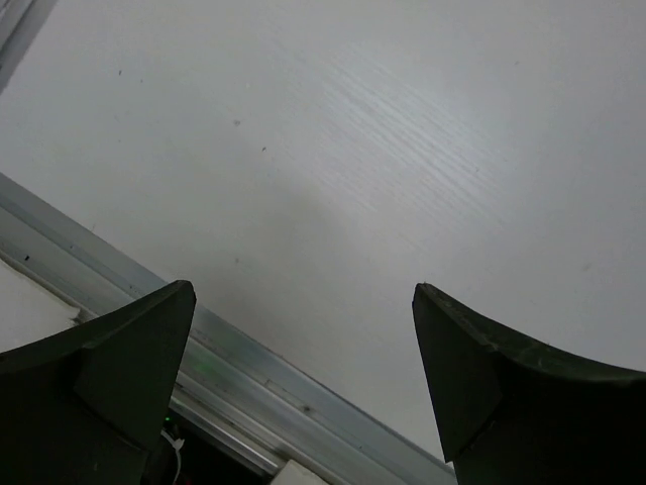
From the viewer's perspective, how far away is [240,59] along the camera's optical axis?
294 millimetres

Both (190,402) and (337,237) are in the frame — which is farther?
(190,402)

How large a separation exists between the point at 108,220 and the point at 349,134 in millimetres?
196

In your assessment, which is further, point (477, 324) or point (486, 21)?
point (486, 21)

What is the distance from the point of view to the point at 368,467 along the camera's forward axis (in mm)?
336

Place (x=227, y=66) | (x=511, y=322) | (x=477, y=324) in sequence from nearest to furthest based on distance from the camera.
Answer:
(x=477, y=324) < (x=227, y=66) < (x=511, y=322)

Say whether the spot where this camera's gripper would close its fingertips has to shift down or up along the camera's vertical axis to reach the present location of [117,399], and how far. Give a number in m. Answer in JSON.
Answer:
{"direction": "down", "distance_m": 0.020}

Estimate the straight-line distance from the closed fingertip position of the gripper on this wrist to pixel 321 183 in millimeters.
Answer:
169

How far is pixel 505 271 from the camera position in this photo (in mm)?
316

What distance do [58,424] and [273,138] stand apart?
0.26 m

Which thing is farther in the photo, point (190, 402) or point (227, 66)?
point (190, 402)

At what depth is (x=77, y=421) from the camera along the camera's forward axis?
80mm

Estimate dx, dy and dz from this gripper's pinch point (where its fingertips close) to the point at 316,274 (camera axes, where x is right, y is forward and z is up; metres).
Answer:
(0.006, 0.162, -0.005)

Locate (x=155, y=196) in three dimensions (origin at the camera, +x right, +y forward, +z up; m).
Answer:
(-0.122, 0.302, 0.038)

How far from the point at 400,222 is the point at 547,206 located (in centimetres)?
11.9

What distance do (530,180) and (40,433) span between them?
0.34m

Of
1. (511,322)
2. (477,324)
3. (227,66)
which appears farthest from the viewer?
(511,322)

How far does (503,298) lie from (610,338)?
0.10 meters

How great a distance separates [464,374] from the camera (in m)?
0.10

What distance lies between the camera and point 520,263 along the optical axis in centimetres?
31.6

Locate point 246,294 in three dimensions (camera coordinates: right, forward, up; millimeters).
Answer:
(-54, 311, -38)

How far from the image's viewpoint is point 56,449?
74 millimetres

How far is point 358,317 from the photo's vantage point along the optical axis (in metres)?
0.32

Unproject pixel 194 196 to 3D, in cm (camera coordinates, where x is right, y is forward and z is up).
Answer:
(-9.3, 30.3, 3.8)

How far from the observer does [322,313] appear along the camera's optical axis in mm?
315

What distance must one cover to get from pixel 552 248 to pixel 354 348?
0.18m

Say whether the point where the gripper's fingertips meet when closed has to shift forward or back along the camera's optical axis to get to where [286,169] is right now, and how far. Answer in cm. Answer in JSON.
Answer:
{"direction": "forward", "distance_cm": 15.4}
